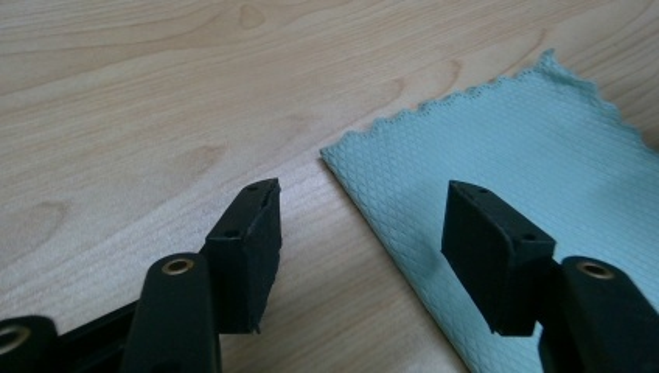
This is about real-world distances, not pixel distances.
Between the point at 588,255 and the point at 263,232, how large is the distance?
4.95 inches

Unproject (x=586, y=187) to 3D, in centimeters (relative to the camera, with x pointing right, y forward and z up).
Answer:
(10.9, 14.2, 0.0)

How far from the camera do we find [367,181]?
0.126 metres

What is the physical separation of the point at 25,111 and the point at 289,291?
110 mm

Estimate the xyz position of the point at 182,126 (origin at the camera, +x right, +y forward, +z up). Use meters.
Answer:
(-0.054, 0.123, 0.022)

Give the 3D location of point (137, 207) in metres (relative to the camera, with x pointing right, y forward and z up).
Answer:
(-0.062, 0.109, -0.007)

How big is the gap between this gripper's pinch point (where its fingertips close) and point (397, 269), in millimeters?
25

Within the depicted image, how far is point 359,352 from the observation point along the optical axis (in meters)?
0.102

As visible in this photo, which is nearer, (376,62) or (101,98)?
(101,98)

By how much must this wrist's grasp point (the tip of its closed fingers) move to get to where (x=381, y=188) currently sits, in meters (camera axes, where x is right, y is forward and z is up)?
(0.010, 0.012, 0.007)

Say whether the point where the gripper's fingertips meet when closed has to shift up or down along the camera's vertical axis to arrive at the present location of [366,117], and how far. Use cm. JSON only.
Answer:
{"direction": "up", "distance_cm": 3.6}

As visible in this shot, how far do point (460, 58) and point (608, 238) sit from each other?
0.328ft

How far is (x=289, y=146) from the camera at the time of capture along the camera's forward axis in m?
0.127

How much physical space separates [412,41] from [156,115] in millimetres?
119

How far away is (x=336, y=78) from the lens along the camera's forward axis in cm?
14.4

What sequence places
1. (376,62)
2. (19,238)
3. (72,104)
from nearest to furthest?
1. (19,238)
2. (72,104)
3. (376,62)

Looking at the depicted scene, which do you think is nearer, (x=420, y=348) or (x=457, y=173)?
(x=420, y=348)

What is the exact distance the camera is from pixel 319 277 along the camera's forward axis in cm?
10.9

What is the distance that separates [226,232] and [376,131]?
84mm

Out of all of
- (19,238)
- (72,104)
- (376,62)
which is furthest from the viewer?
(376,62)

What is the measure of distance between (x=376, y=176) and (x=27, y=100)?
12.7 cm

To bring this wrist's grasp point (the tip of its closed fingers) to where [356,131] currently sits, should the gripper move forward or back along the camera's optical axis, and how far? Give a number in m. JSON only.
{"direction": "forward", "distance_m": 0.021}

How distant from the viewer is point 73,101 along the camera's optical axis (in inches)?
4.74

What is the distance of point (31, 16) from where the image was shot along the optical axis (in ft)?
0.433

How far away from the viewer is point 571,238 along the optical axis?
0.130 meters

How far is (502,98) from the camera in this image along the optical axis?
155 mm
